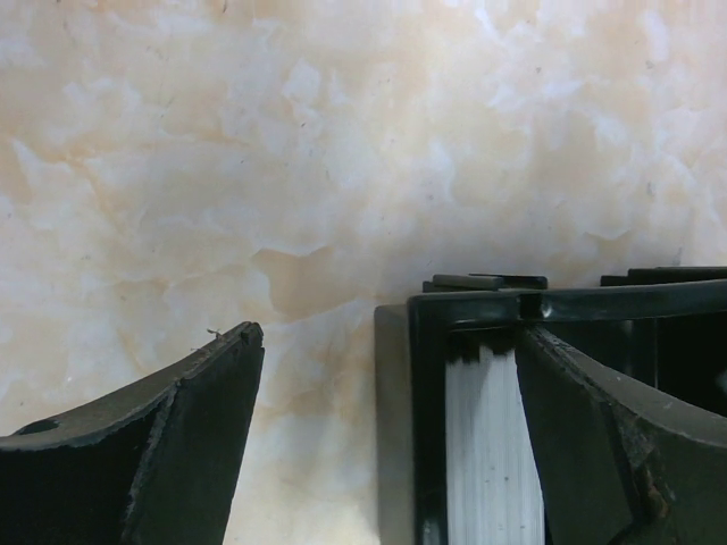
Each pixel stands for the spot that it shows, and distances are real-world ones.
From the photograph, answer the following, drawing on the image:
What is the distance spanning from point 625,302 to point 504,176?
0.08m

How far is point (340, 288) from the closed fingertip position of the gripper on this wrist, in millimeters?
56

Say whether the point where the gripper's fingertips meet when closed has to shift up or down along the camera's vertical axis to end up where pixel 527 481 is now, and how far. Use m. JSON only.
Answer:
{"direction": "down", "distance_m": 0.049}

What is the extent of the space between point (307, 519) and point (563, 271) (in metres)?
0.16

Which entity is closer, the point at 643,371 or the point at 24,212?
the point at 24,212

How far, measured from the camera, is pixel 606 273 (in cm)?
23.0

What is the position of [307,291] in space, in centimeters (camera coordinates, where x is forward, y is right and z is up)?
(19.8, -2.2, -0.7)

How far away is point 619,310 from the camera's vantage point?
15.4 centimetres

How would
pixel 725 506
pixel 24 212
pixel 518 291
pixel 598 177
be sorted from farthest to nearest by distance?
pixel 598 177 > pixel 24 212 > pixel 518 291 > pixel 725 506

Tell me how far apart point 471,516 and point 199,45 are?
0.631 feet

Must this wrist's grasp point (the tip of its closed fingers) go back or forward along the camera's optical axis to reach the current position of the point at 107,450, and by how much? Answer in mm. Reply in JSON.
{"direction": "back", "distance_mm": 79}

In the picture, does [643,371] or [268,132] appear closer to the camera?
[268,132]

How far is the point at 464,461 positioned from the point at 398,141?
127 millimetres

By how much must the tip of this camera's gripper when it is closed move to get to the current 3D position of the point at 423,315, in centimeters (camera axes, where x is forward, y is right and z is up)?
(-1.0, 1.0, 0.7)

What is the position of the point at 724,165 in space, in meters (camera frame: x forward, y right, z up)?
(0.245, 0.189, 0.056)

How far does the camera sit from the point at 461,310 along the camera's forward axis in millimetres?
142

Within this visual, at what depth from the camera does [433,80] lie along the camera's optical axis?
20.9 cm

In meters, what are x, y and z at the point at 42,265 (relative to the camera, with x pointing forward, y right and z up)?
(0.177, -0.113, 0.003)

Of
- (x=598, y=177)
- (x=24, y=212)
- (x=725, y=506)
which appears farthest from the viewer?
(x=598, y=177)

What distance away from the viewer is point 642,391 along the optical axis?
9.1 centimetres

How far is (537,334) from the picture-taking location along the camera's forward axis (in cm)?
13.1

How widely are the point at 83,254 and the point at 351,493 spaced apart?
13.8 cm

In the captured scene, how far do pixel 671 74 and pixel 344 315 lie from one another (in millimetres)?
204

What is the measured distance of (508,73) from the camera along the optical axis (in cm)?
21.7

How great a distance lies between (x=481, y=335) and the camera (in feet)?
0.51

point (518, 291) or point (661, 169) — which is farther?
point (661, 169)

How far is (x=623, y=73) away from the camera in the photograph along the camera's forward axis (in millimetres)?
231
